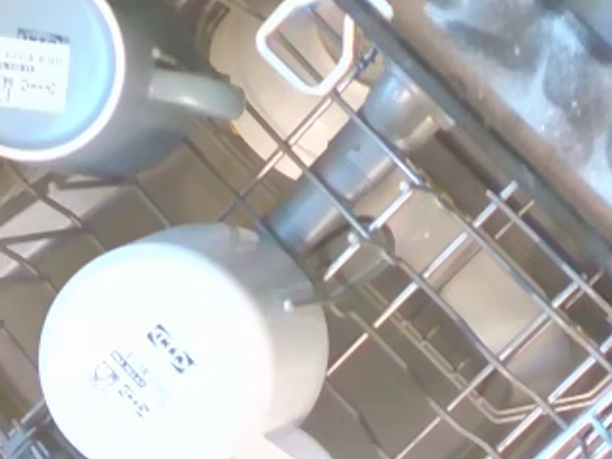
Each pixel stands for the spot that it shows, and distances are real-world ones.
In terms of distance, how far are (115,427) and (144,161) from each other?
0.433 feet

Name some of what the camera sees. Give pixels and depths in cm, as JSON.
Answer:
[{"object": "white mug", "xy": [184, 357], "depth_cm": 42.8}, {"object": "grey cup", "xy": [30, 61], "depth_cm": 46.1}]

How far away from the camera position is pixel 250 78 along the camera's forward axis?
0.539 m

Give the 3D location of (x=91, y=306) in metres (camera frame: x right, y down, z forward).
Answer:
(-0.080, 0.029, 0.436)

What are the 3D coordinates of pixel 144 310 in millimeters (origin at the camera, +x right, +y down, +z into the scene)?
(-60, 30, 431)

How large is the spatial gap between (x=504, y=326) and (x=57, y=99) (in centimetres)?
21.1

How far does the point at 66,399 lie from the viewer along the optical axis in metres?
0.439

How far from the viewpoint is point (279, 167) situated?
538mm

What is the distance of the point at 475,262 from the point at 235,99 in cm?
12.8

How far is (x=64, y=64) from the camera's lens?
1.503 feet

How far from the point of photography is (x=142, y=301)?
0.431 m

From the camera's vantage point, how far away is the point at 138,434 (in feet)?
1.423

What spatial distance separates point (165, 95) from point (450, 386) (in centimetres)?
18.0

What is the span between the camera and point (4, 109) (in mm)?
461

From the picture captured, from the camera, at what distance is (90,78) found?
0.455 metres
